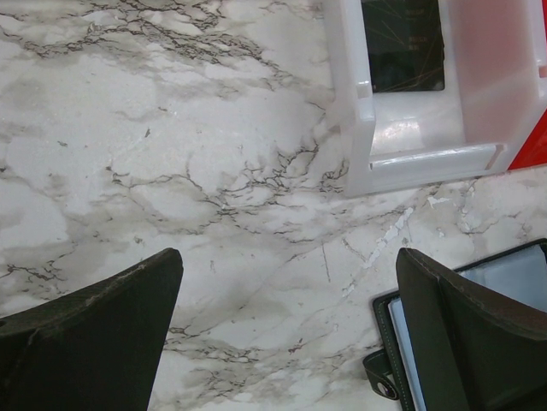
Please report the distance between the lens and the point at (123,200). Report lengths in centimetres. Return JSON.
Answer:
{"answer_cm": 26.7}
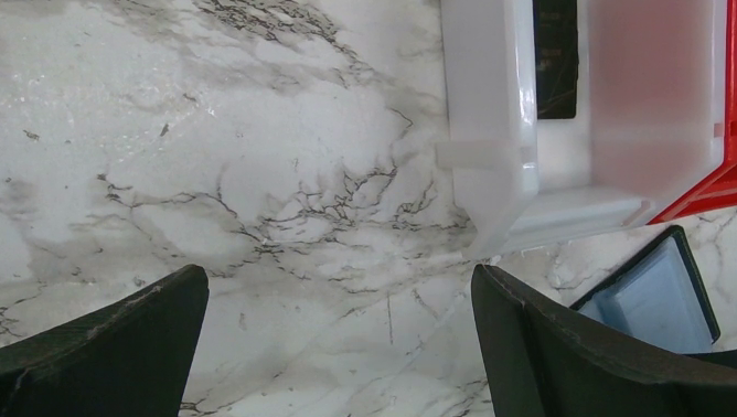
Please report the distance between the lens and the point at (651,152). Report lengths in centimetres. Return JSON.
Answer:
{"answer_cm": 25.7}
